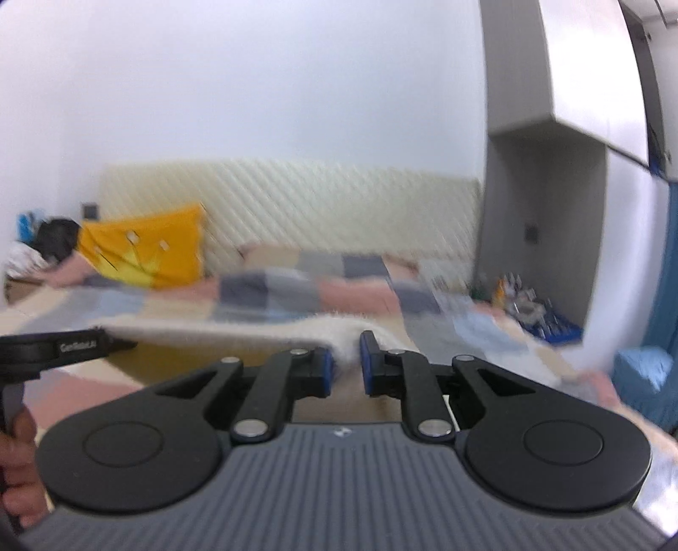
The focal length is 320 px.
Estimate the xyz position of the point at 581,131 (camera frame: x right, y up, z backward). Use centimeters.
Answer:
(88.7, 48.8, -86.1)

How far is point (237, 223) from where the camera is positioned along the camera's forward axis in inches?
47.08

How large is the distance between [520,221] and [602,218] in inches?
17.47

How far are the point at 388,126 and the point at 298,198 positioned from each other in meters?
0.518

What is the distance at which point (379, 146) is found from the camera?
1.306 metres

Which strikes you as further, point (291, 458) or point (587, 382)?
point (587, 382)

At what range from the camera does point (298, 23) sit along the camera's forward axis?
1161mm

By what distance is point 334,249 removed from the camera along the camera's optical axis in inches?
48.98

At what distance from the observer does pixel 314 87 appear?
1235 mm

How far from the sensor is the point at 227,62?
117.3 centimetres

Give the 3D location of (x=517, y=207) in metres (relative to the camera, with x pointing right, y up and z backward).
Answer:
(0.822, 0.259, -1.333)

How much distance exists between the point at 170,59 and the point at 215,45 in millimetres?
245

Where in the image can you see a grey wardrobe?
(551, 127)

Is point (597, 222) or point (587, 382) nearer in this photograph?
point (587, 382)

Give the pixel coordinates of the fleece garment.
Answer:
(237, 329)

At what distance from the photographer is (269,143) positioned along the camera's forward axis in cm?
126.1

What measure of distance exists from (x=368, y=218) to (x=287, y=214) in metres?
0.326

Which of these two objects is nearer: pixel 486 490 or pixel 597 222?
pixel 486 490

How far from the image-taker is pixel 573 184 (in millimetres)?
1107
